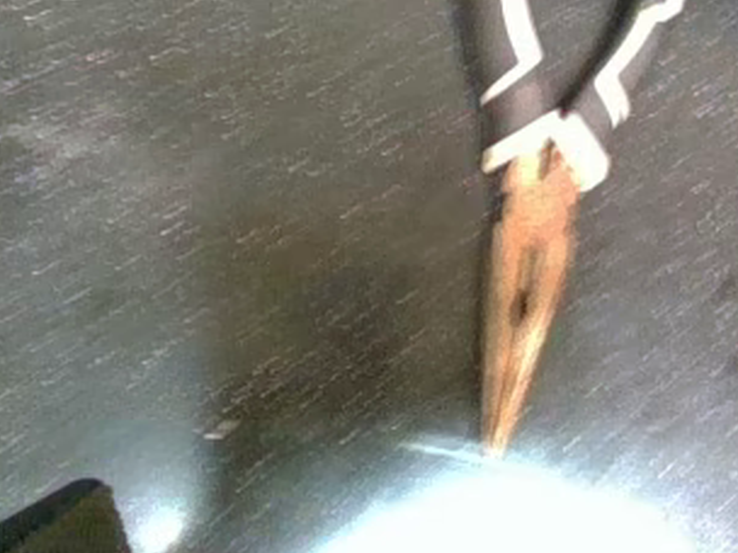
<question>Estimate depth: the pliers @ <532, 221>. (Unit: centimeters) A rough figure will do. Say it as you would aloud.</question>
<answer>nineteen centimetres</answer>
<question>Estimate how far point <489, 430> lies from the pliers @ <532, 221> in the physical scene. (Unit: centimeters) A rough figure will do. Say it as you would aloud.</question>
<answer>five centimetres</answer>
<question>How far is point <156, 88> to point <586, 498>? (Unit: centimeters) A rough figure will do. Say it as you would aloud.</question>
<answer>fifteen centimetres</answer>
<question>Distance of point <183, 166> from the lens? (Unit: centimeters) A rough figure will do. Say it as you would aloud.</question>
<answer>twenty centimetres</answer>
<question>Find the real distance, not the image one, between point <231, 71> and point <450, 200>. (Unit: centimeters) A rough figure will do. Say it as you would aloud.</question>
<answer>six centimetres</answer>
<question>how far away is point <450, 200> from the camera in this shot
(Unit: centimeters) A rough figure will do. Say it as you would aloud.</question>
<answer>twenty centimetres</answer>
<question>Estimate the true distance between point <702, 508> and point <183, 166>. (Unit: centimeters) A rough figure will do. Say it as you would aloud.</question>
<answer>sixteen centimetres</answer>
